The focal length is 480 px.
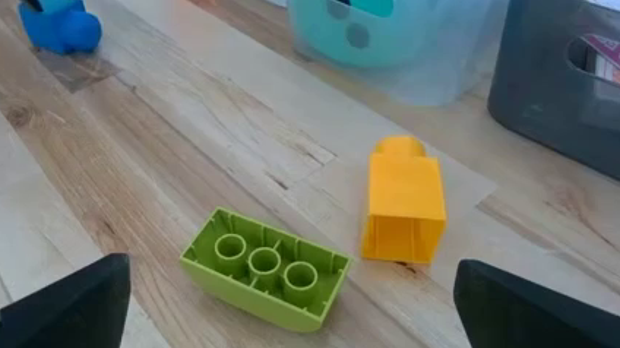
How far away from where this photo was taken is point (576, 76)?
0.788 feet

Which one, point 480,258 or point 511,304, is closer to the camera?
point 511,304

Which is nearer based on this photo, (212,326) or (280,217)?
(212,326)

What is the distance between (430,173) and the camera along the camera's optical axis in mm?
217

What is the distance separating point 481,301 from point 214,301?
13.1 cm

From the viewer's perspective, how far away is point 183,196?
245mm

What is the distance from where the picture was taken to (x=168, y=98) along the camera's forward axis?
0.305 metres

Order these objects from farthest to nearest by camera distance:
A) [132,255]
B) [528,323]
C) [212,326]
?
[132,255] > [212,326] > [528,323]

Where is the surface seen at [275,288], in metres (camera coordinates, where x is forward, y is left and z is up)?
(0.190, 0.014, -0.046)

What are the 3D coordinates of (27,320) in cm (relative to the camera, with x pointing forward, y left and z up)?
(6.7, 4.3, -2.2)

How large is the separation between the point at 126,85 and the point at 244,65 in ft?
0.270

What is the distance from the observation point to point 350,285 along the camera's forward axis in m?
0.211

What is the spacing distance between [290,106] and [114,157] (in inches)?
4.35

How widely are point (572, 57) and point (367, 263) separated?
13.5 cm

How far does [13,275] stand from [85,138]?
9.8 centimetres

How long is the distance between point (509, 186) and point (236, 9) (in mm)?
251

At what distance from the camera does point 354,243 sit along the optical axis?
0.228 meters

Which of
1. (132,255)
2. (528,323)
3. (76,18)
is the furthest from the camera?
(76,18)

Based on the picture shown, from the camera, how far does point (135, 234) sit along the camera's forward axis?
0.744ft

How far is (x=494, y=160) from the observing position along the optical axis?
26.9 cm

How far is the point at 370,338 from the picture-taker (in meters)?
0.194

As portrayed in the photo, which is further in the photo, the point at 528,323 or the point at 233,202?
the point at 233,202

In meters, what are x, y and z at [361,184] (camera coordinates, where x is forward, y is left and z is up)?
(0.254, -0.026, -0.006)
